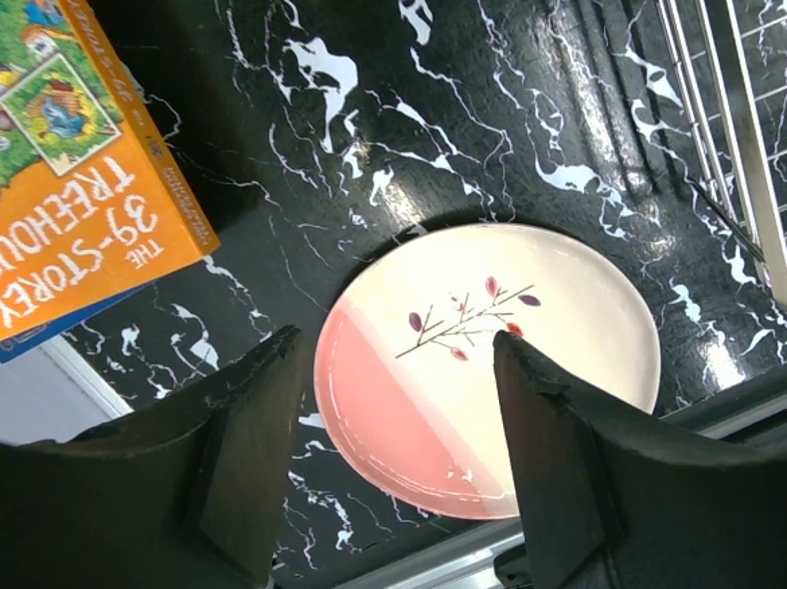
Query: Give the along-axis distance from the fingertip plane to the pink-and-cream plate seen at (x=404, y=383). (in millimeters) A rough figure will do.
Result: 77
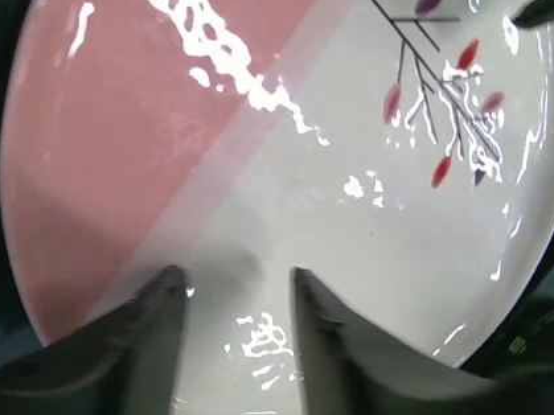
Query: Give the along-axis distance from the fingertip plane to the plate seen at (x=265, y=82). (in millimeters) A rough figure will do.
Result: 41
